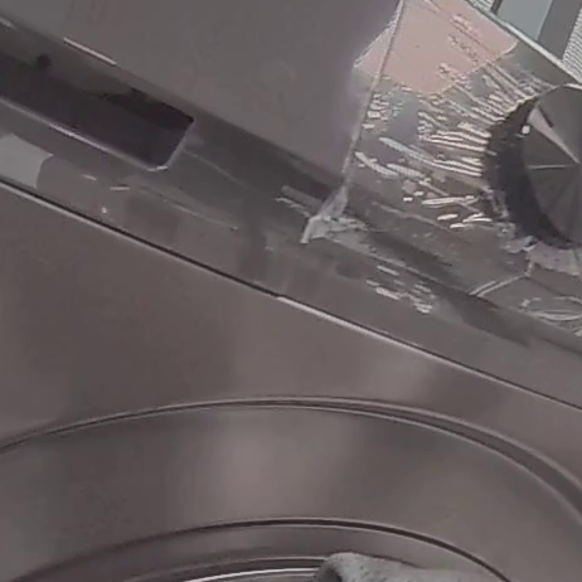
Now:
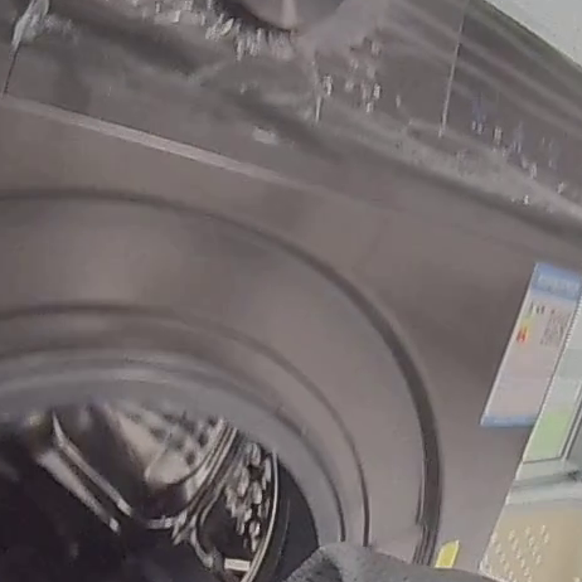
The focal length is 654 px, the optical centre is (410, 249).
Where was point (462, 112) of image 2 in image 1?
out of view
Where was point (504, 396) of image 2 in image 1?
out of view
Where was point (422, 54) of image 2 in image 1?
out of view
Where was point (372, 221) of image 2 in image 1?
out of view
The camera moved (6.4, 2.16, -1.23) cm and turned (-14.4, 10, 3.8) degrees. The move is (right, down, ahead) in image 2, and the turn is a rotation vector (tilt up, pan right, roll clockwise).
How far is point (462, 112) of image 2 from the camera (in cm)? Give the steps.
Match in image 1: out of view, so can't triangulate
Depth by eye ≈ 31.9 cm
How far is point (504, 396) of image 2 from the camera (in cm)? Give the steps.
Match in image 1: out of view, so can't triangulate
Depth by eye ≈ 41.7 cm
